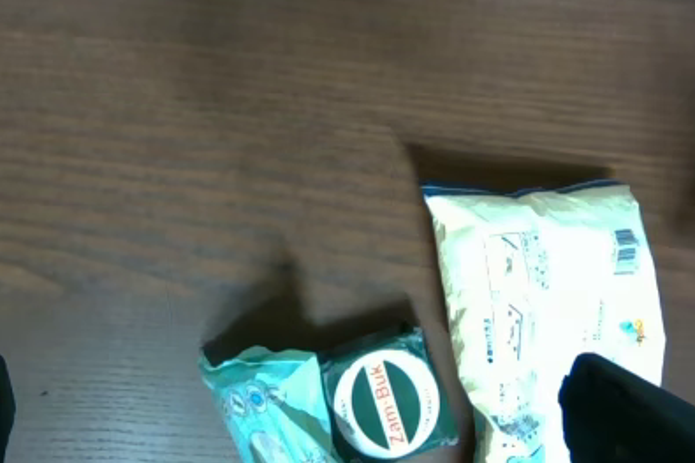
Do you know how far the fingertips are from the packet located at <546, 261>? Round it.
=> ~22 cm
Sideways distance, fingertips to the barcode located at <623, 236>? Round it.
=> Right by 18 cm
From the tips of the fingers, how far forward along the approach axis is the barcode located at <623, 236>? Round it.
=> ~18 cm
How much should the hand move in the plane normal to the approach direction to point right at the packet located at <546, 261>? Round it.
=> Right by 13 cm, down by 8 cm
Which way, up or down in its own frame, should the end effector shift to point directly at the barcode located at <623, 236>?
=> Down
